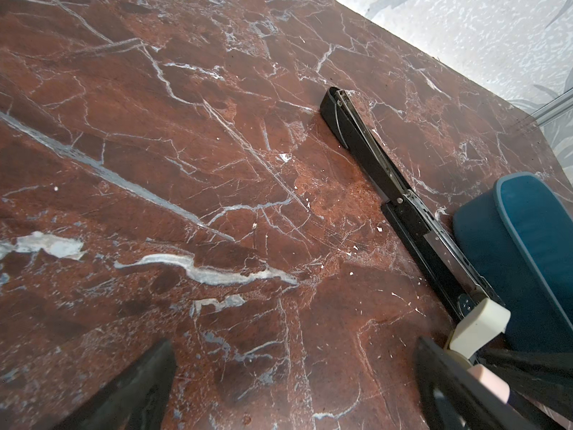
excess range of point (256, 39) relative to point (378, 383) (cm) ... 10.8
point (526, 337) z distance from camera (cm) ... 24.4
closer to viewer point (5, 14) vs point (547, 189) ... point (5, 14)
